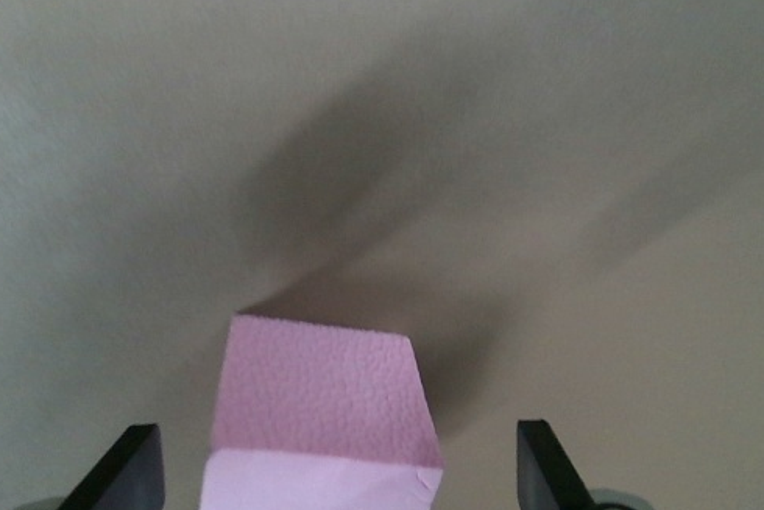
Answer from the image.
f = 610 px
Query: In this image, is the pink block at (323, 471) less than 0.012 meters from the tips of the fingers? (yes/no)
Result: No.
